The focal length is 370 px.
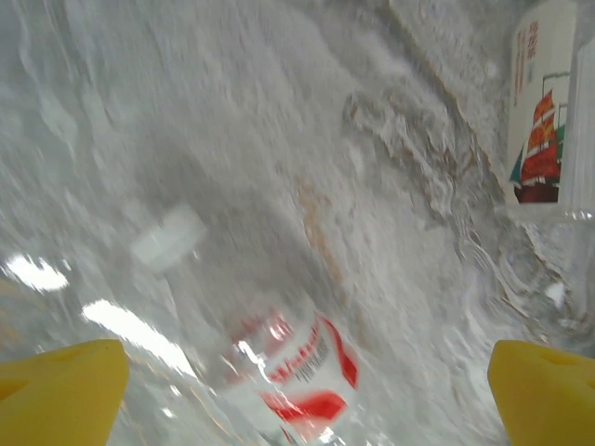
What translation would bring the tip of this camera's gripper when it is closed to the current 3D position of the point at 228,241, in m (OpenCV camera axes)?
(-0.043, -0.025, 0.116)

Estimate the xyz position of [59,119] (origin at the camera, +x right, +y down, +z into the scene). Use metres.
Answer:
(-0.120, -0.051, 0.178)

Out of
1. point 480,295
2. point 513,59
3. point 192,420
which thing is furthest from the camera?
point 480,295

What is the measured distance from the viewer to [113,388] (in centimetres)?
8.8

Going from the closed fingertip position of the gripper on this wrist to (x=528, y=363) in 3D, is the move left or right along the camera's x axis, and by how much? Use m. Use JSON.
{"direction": "right", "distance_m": 0.048}

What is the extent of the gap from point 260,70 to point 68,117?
0.333 ft

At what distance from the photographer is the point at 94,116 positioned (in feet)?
0.60

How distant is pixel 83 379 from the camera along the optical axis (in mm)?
77

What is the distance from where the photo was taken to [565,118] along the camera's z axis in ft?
0.66

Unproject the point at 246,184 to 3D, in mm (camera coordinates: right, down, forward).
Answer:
(-31, -22, 208)

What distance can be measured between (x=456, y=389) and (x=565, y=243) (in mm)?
142

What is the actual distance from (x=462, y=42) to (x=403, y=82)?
5.2 centimetres

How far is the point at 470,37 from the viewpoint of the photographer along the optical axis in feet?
0.78

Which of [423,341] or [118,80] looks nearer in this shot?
[118,80]

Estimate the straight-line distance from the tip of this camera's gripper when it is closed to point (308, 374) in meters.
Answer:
0.08

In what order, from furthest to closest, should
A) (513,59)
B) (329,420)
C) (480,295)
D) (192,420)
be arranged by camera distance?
(480,295) > (513,59) > (192,420) > (329,420)

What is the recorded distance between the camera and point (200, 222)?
203 mm

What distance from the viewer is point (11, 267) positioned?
180 millimetres

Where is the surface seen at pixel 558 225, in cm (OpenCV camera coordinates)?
(19.7, 0.1, 27.8)

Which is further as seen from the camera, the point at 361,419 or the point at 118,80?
the point at 361,419

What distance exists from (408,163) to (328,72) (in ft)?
0.25

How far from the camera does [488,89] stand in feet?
0.81

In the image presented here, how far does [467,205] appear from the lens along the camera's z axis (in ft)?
0.83

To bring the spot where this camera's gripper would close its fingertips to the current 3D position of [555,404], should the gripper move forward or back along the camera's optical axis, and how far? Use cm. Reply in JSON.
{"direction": "back", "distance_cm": 2.3}

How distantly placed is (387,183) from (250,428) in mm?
177

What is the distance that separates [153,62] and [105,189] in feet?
0.23
